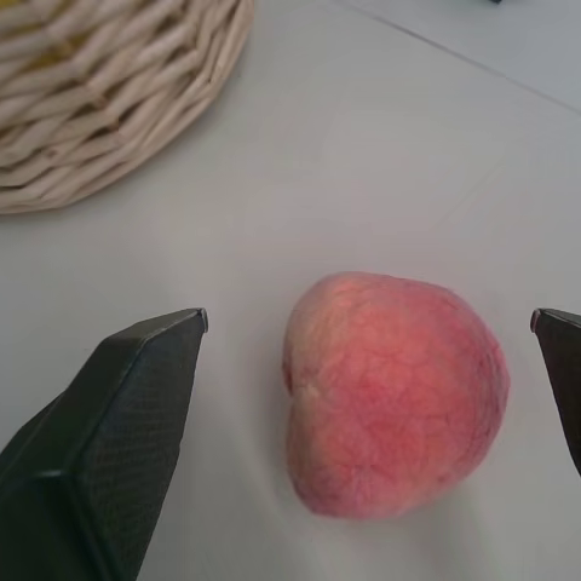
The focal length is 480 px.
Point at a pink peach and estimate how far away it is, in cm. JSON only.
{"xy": [387, 395], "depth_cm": 9.5}
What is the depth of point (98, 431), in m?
0.06
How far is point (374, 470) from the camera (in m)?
0.09
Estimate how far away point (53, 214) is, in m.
0.16
